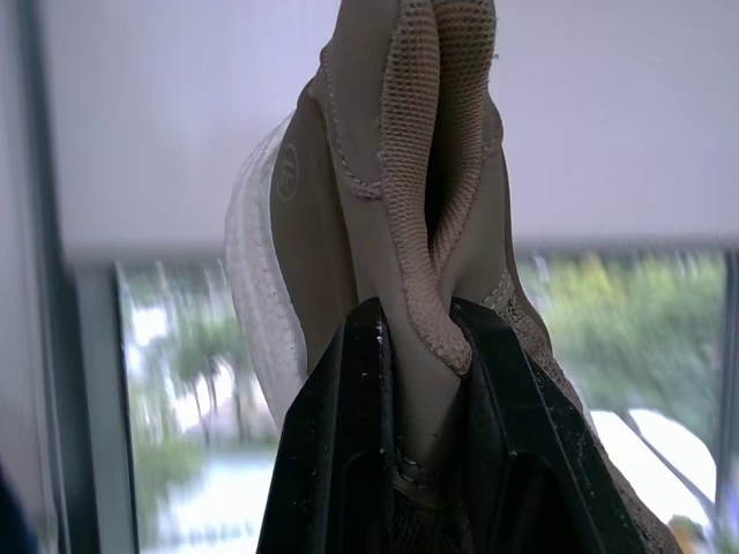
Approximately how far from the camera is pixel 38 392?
637 mm

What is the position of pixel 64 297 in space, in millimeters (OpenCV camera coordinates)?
(-478, 27, 703)

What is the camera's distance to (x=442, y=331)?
7.4cm

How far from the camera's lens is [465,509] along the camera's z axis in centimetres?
7.3

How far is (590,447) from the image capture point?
0.206 feet

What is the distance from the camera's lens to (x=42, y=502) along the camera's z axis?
629mm

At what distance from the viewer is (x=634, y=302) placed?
0.87 metres

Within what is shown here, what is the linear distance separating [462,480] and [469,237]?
0.04m

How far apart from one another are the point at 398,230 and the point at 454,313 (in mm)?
19

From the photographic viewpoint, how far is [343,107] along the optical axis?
0.08m

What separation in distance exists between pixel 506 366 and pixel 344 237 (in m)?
0.05

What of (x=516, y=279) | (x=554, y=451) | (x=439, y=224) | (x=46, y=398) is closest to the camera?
(x=554, y=451)

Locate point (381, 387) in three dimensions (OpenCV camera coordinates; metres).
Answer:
(0.002, 0.016, 0.067)

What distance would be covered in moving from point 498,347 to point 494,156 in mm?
36

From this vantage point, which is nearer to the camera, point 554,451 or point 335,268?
point 554,451

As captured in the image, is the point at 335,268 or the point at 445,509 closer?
the point at 445,509

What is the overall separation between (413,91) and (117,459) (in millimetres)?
895

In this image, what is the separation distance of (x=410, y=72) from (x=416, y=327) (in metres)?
0.04

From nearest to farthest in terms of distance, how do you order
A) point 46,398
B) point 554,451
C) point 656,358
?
point 554,451, point 46,398, point 656,358

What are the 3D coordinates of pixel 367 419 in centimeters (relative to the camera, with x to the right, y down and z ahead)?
(0.0, 1.9, 6.3)

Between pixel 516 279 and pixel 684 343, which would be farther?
pixel 684 343

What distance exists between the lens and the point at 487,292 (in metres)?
0.10

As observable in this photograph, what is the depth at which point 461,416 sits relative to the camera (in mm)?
75
